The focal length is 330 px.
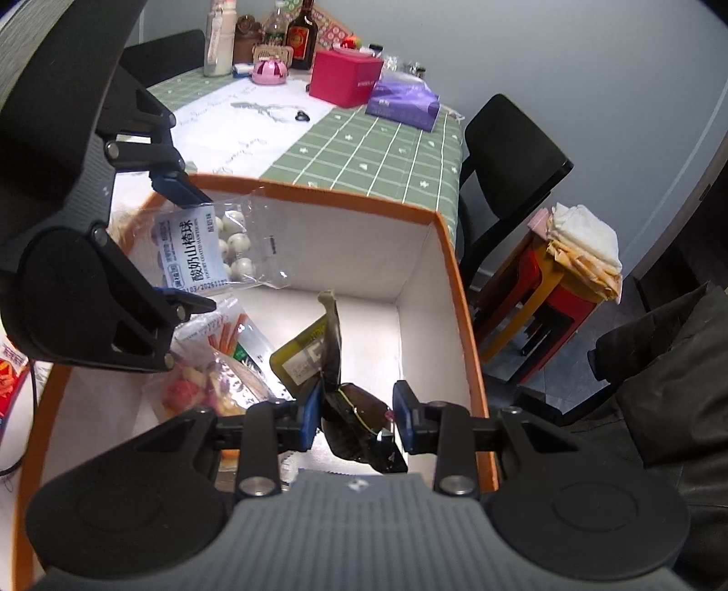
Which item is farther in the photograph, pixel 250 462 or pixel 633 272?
pixel 633 272

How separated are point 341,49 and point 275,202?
0.584 m

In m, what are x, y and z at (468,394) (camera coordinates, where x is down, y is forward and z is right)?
(0.045, 0.164, 0.056)

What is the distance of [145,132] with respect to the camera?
127 millimetres

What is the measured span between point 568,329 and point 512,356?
0.366 m

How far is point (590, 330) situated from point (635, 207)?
793mm

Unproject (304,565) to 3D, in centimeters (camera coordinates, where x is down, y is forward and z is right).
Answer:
(3.6, 3.7, -0.8)

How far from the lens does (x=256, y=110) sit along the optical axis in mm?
573

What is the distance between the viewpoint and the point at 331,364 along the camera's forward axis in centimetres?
13.8

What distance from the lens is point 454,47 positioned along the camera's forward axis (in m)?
0.721

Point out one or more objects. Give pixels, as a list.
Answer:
- olive pouch (314, 350)

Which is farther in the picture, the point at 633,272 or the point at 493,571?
the point at 633,272

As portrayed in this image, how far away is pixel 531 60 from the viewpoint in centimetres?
67.7

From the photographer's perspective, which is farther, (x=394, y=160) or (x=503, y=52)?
(x=503, y=52)

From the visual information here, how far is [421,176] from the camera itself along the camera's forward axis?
509 millimetres

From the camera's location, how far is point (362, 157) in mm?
512

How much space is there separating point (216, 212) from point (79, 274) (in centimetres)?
11.8

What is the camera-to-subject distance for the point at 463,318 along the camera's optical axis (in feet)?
0.602
